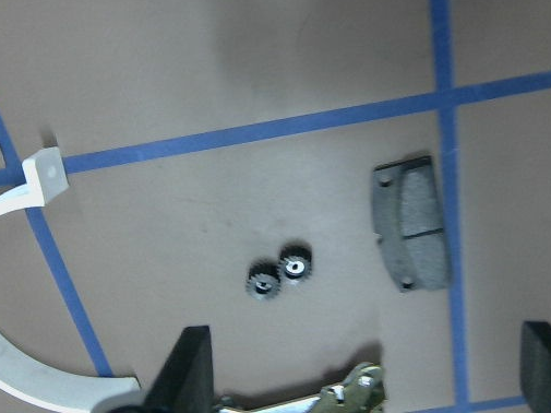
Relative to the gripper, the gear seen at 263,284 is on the left.
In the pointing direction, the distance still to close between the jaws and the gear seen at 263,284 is 15.0 cm.
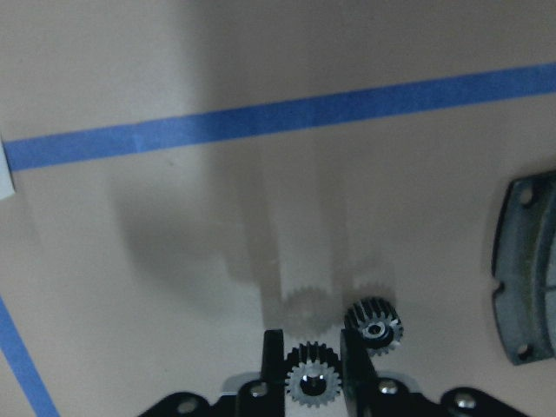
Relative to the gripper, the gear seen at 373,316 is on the right.
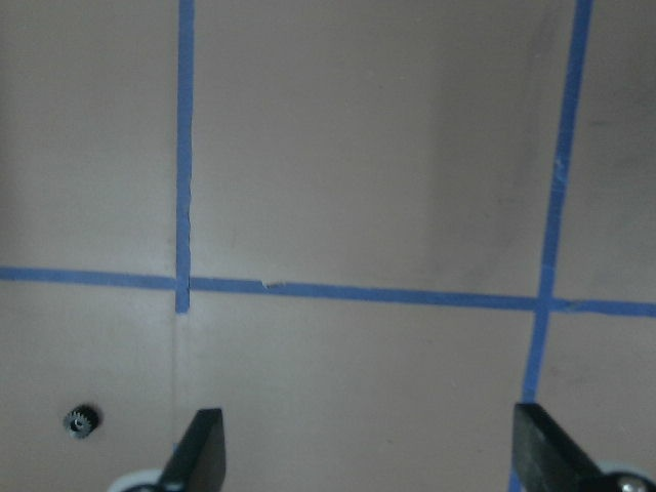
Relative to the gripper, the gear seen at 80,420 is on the left.
